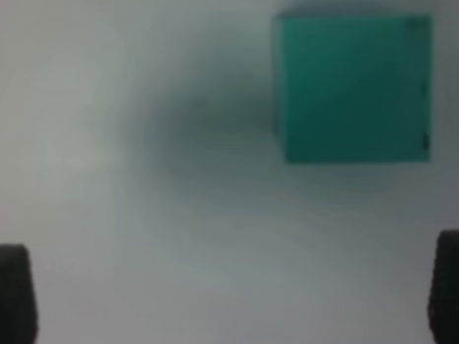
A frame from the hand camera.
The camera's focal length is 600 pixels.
[request] To center the teal block on the gripper's axis, what sideways and vertical motion is required, in millimeters?
[reply] 38 mm to the right and 23 mm up should do it.
[request] distance camera the teal block
(Unit: millimeters)
[reply] I'd say 160 mm.
